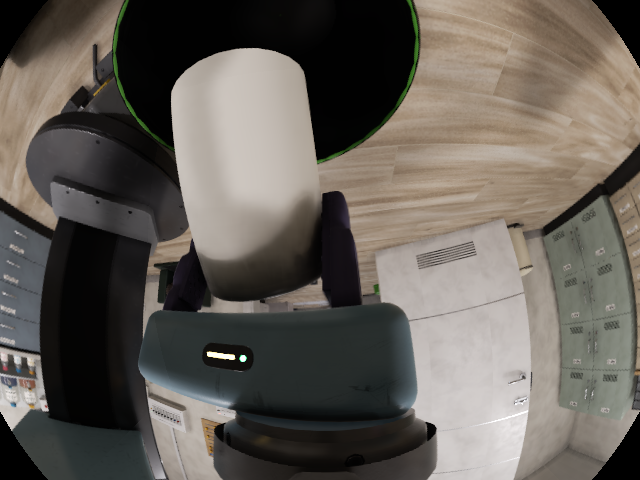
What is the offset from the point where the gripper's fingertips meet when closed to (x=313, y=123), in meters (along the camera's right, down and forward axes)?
(-0.010, -0.126, 0.130)

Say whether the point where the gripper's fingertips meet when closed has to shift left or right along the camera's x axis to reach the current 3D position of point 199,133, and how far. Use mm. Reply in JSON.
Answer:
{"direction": "left", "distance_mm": 50}

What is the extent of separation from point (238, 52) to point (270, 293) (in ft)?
0.344

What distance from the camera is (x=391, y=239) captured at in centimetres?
129.5

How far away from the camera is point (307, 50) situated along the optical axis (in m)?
0.307

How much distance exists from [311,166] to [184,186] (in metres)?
0.058

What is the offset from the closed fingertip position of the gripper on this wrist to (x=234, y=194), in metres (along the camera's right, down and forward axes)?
(-0.034, 0.002, -0.042)

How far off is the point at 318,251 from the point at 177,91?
0.104 m

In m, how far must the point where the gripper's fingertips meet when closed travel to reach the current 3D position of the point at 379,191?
0.739

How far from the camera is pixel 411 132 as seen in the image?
522 mm

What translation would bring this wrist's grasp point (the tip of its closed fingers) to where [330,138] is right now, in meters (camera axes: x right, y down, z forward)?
(0.010, -0.095, 0.112)

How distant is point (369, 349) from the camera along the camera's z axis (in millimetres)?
48

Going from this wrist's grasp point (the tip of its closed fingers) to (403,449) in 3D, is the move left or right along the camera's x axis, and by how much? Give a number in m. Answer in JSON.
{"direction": "right", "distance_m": 0.016}

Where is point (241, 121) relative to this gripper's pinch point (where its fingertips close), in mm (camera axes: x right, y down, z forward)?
(-32, -26, -46)

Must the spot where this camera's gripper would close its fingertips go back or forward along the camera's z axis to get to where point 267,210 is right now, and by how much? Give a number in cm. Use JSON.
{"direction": "back", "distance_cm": 3.7}

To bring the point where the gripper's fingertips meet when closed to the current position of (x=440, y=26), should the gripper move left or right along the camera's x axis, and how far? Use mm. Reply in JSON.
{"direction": "right", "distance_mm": 232}

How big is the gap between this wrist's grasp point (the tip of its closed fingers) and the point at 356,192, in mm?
716

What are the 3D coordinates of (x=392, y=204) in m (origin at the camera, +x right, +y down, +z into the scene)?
(0.312, -0.153, 0.898)

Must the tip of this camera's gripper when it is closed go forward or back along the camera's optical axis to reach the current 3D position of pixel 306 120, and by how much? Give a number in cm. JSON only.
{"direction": "back", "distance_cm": 2.5}

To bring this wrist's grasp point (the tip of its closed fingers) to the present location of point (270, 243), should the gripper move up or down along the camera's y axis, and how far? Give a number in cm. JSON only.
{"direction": "down", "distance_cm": 2.1}
